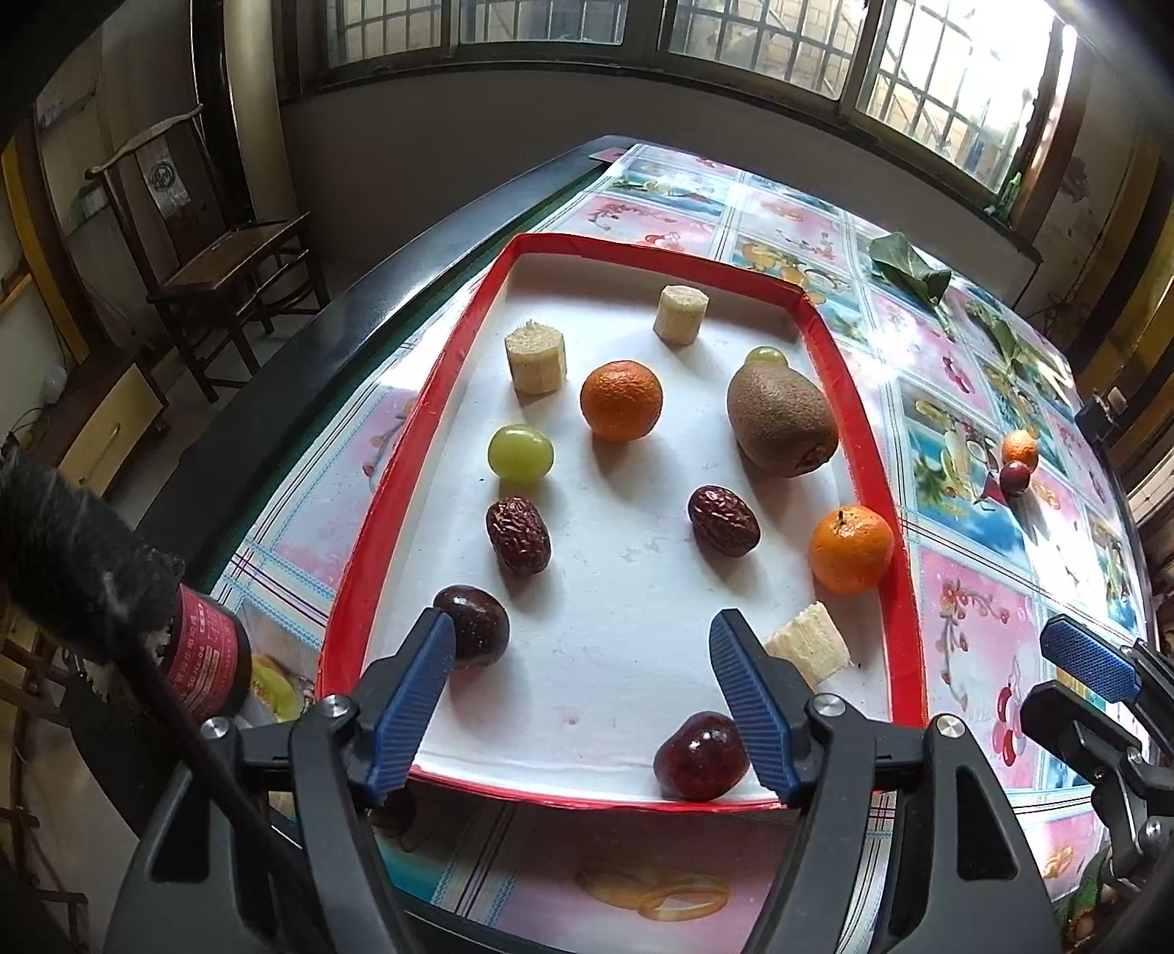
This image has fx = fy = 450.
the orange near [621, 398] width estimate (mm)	34
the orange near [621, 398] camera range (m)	0.18
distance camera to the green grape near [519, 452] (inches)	7
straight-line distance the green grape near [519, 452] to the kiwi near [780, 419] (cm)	11
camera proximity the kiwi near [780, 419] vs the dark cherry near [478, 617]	dark cherry
